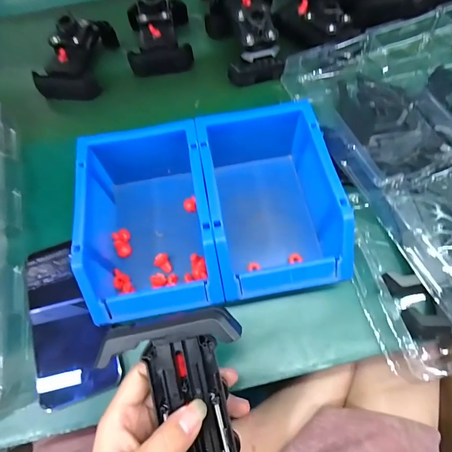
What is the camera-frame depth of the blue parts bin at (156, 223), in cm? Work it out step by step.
Edge pixels: (120, 132), (151, 316)
Physical size parallel to the image plane ≈ 19.1 cm
Size in pixels = √((151 - 120)² + (316 - 132)²) = 187 px
Focal length ≈ 330 px
Distance from the camera = focal length · physical size / size in pixels = 330 · 19.1 / 187 = 33.7 cm
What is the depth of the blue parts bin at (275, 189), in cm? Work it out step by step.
Edge pixels: (263, 107), (294, 291)
Physical size parallel to the image plane ≈ 19.1 cm
Size in pixels = √((294 - 263)² + (291 - 107)²) = 187 px
Distance from the camera = focal length · physical size / size in pixels = 330 · 19.1 / 187 = 33.7 cm
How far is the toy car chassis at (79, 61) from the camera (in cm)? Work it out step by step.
Edge pixels: (90, 20), (60, 99)
Physical size parallel to the image plane ≈ 12.4 cm
Size in pixels = √((90 - 60)² + (99 - 20)²) = 85 px
Distance from the camera = focal length · physical size / size in pixels = 330 · 12.4 / 85 = 48.1 cm
